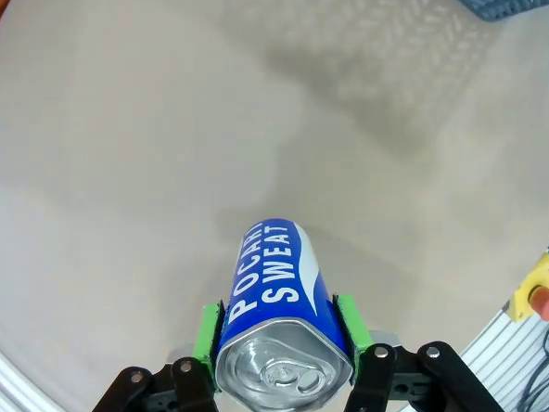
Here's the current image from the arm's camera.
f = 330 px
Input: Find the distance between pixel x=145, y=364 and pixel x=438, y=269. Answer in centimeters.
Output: 29.8 centimeters
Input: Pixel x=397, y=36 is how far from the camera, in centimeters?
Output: 22.6 centimeters
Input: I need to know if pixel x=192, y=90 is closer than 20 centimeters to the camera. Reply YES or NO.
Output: NO
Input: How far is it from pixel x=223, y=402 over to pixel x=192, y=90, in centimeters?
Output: 29.9 centimeters
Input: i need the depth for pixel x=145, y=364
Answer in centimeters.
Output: 30.2 centimeters
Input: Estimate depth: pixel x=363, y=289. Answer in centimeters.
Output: 26.9 centimeters
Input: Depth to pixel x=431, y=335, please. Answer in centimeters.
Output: 27.4 centimeters
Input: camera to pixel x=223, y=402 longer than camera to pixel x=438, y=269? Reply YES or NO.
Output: YES
